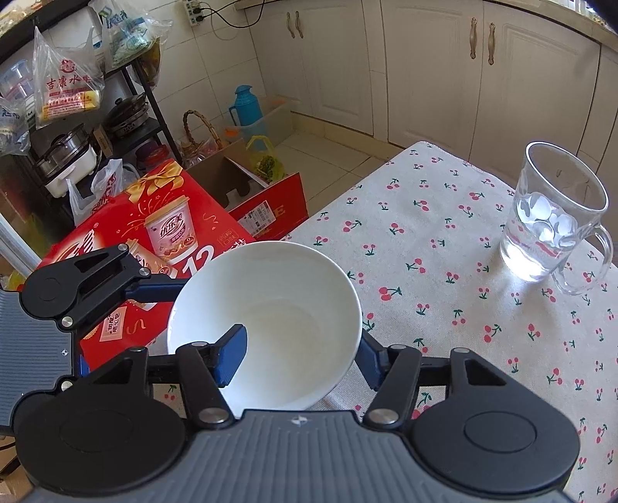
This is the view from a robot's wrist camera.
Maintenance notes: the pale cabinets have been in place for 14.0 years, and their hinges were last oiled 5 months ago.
- Would the point at 241,59 be farther from the viewpoint than the red gift box at pixel 155,232?
- Yes.
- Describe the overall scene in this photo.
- A black robotic gripper is around a white cup above a table in what looks like a kitchen. A glass mug and red packaging are also on the table. Pale cabinets, a tiled floor and a cluttered shelf with pots and plastic bags are in the background.
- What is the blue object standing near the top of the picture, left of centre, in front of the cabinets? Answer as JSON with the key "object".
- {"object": "jug"}
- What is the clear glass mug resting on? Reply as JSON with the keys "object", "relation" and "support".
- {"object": "clear glass mug", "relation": "on", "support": "white tablecloth with a red cherry pattern"}
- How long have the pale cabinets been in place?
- The pale cabinets have been in place for 14.0 years.
